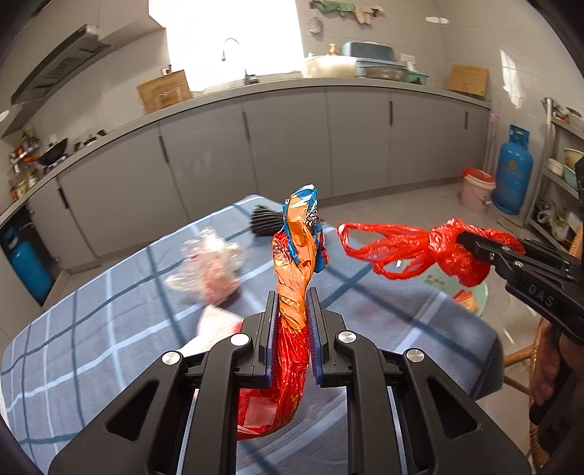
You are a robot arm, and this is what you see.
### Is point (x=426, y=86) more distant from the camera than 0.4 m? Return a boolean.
true

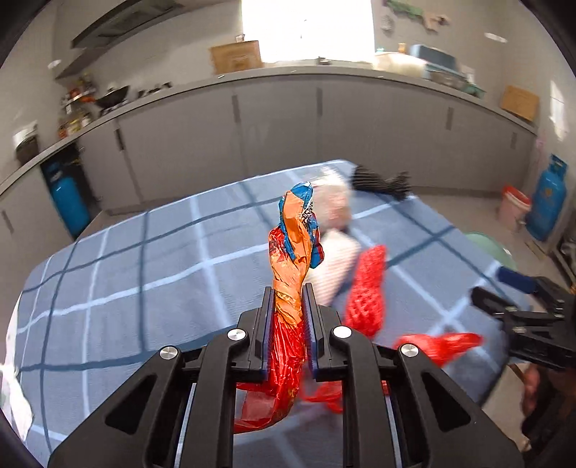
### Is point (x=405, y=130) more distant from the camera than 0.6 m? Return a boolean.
true

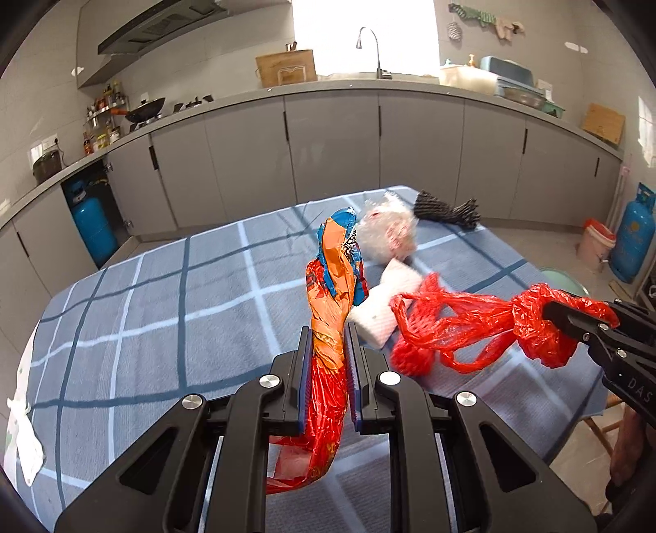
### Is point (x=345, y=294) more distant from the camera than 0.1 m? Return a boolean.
true

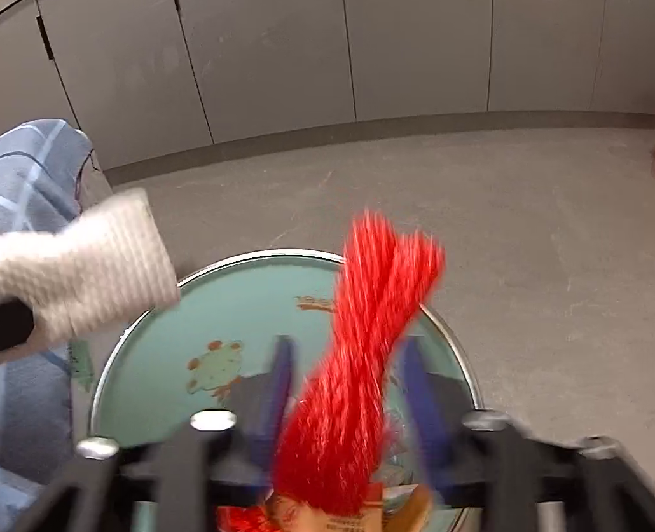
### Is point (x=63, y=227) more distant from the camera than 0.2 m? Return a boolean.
true

